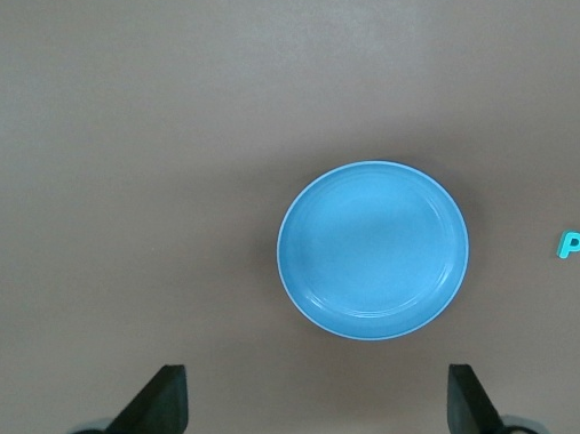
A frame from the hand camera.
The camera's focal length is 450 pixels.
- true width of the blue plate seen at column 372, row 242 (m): 0.20
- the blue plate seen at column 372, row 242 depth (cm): 48
